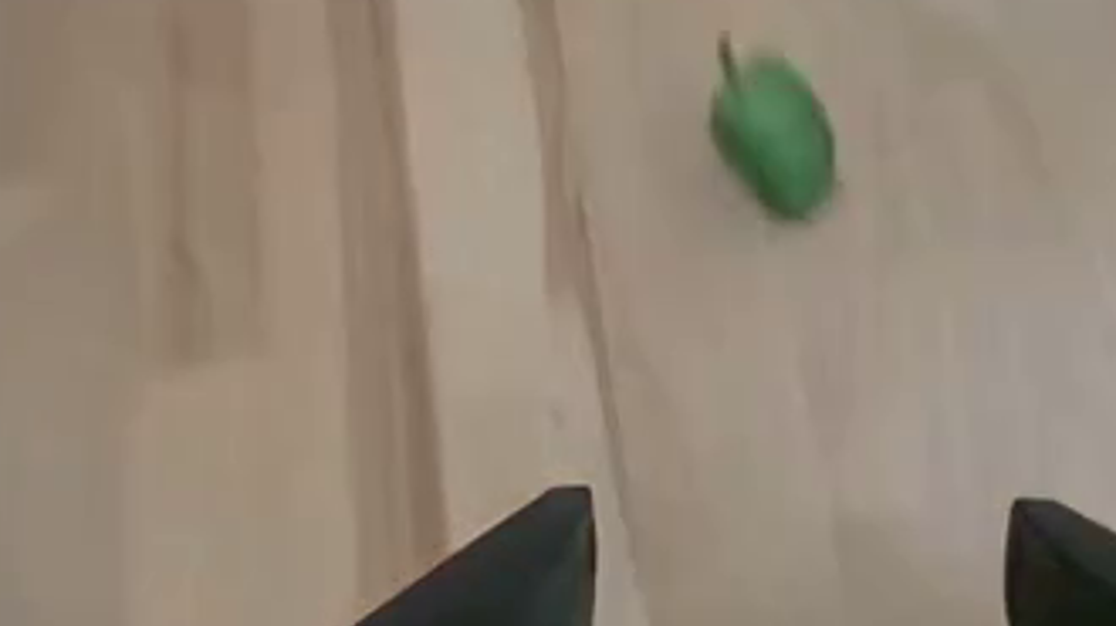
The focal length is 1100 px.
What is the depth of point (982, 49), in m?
0.277
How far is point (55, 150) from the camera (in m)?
0.333
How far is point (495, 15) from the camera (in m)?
0.311
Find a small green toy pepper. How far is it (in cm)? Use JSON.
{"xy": [776, 140], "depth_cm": 26.0}
